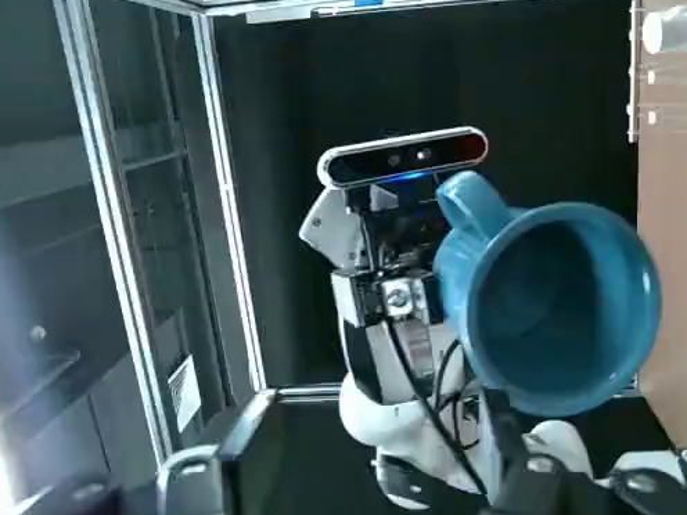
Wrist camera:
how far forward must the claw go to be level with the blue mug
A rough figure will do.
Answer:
I'd say 99 millimeters.
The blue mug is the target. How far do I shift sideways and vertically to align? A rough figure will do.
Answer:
Translate 73 millimeters to the right and 12 millimeters up.
